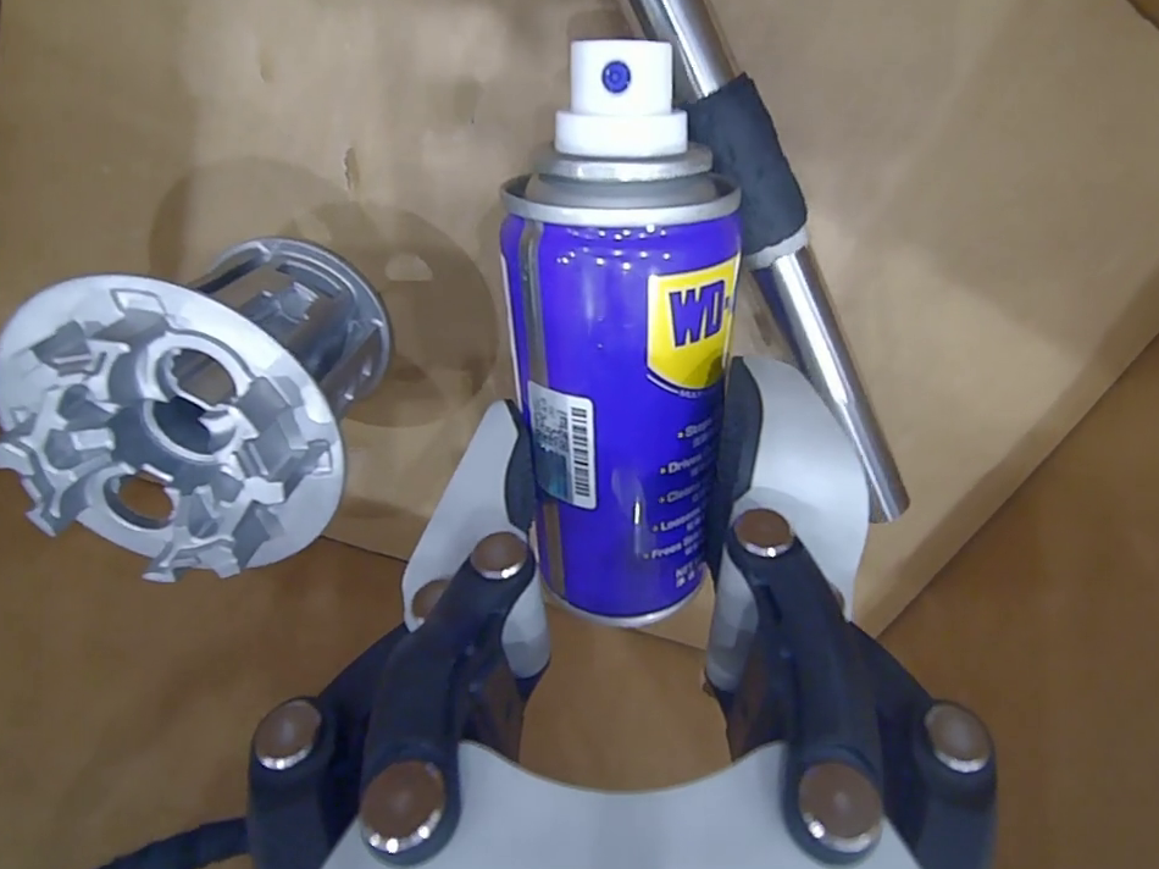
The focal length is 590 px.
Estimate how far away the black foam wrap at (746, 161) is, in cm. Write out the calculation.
Real span ≈ 3.3 cm
Edge pixels: (715, 92), (783, 240)
Apparent span = √((783 - 715)² + (240 - 92)²) = 163 px
Distance = focal length × real span / apparent span = 590 × 3.3 / 163 = 11.9 cm
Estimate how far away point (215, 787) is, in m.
0.116
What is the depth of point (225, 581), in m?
0.150
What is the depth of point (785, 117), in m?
0.130
